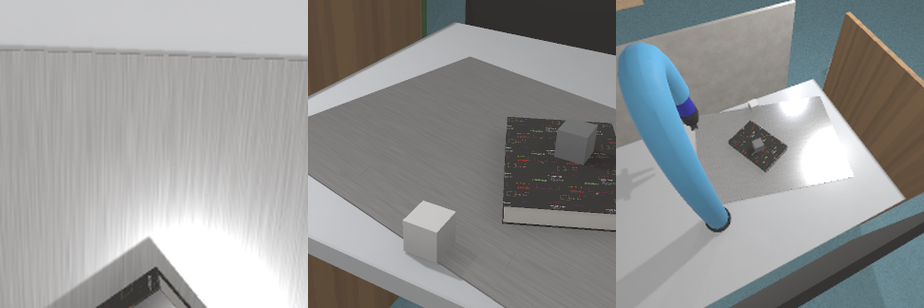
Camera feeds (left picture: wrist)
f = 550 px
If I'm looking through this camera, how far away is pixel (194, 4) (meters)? 0.298 meters
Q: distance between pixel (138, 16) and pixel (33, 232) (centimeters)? 14.3 centimeters
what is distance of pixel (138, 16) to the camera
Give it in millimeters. 298 millimeters
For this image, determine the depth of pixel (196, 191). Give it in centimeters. 33.5 centimeters
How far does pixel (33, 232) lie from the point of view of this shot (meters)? 0.336 meters
